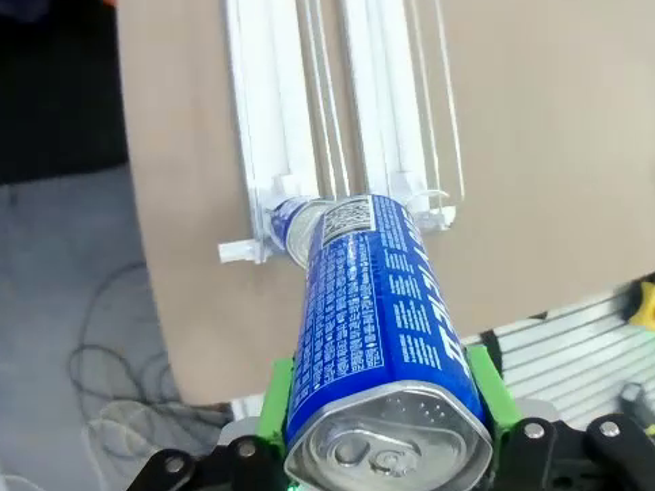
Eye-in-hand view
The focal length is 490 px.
lens-to-slim blue drink can at <377, 297> distance: 137 millimetres
point <562, 145> camera depth: 546 millimetres
range to point <305, 86>: 462 millimetres
depth reading for point <124, 467>: 1351 millimetres
point <88, 411> distance to camera: 1313 millimetres
